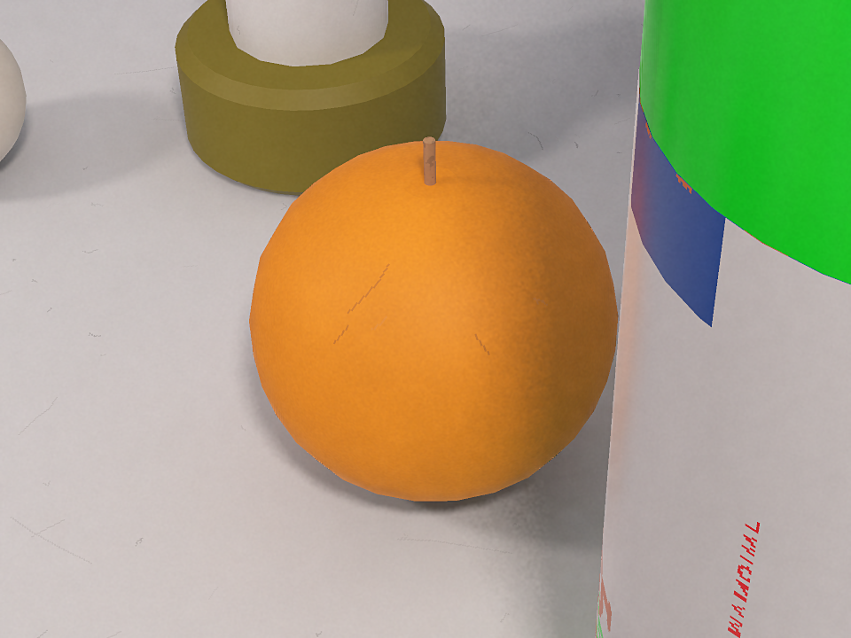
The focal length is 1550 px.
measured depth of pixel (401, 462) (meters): 0.312
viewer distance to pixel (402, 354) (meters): 0.301
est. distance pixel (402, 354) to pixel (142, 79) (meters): 0.223
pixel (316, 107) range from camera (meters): 0.416
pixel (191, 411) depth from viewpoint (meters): 0.372
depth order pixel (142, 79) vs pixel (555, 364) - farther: pixel (142, 79)
